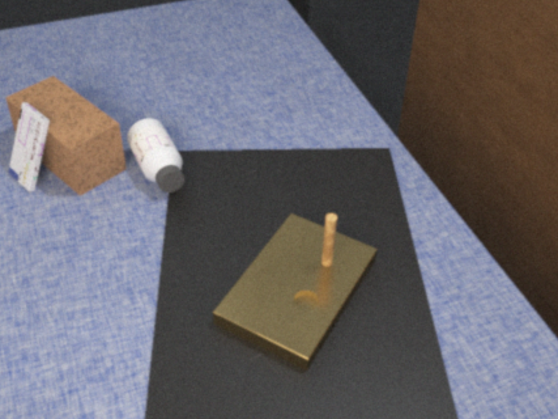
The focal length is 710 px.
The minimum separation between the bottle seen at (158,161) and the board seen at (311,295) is 0.128 m.
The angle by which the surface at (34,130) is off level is 66 deg.
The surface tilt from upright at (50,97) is 90 deg.
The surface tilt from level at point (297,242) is 0 deg.
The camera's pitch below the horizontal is 45 deg.
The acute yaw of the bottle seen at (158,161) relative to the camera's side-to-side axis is 64 deg.
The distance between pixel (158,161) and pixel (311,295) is 0.235 m.
